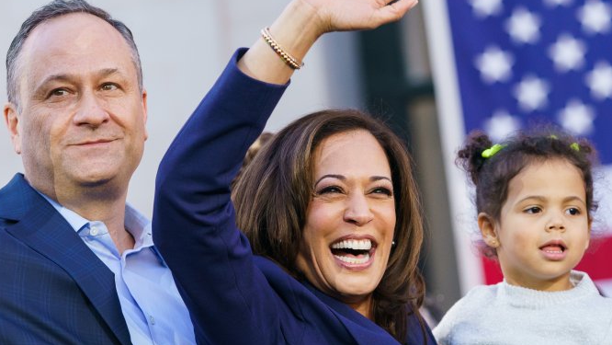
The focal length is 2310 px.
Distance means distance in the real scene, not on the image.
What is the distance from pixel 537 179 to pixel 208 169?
7.48ft

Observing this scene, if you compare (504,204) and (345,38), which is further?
(345,38)

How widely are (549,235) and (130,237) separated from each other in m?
1.35

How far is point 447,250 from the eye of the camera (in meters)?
12.8

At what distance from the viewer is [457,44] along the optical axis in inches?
459

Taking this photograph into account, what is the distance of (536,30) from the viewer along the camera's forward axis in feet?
37.8

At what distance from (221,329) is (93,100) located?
0.82 metres

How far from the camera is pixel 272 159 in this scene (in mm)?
5162

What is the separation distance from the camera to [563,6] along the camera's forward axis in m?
11.5

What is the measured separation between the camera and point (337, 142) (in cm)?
518

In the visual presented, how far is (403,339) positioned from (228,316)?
3.72 feet

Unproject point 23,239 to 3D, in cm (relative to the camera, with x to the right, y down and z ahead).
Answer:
(-56, 13, 458)

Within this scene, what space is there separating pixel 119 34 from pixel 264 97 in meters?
1.11

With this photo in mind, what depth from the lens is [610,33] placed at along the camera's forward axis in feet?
37.4

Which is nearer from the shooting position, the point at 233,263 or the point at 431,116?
the point at 233,263

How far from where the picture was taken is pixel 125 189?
16.5 ft

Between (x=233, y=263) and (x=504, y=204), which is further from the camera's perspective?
(x=504, y=204)

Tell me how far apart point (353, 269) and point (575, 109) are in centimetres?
643

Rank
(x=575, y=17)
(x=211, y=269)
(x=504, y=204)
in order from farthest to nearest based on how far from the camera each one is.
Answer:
(x=575, y=17) > (x=504, y=204) > (x=211, y=269)

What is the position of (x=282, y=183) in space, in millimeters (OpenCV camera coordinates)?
(-51, 24, 5021)

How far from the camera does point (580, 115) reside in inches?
447

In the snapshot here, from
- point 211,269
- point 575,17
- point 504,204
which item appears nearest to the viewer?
point 211,269

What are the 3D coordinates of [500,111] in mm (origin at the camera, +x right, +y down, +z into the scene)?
(970, -303, 11523)
